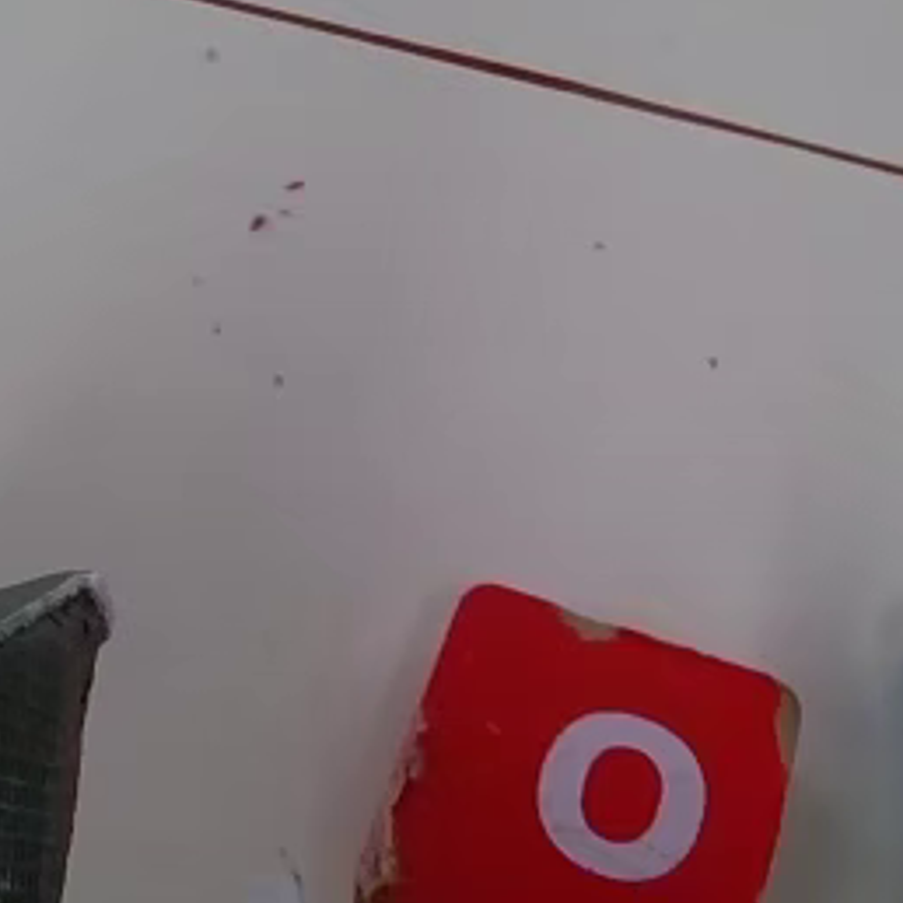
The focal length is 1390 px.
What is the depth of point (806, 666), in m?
0.14
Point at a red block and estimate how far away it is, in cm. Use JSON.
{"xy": [575, 838], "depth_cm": 11.4}
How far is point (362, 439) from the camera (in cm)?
14.7
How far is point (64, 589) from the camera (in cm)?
9.6
